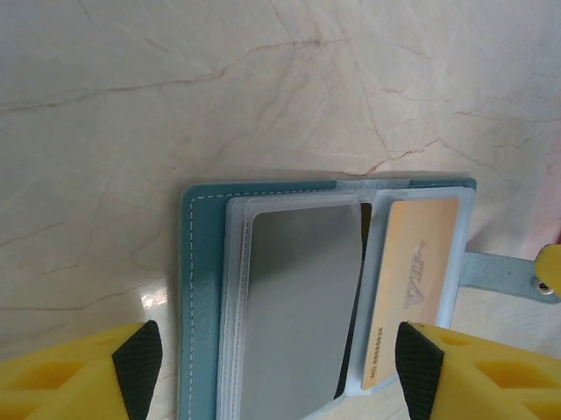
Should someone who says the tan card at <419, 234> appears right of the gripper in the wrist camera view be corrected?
No

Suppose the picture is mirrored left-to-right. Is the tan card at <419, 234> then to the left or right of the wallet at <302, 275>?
Left

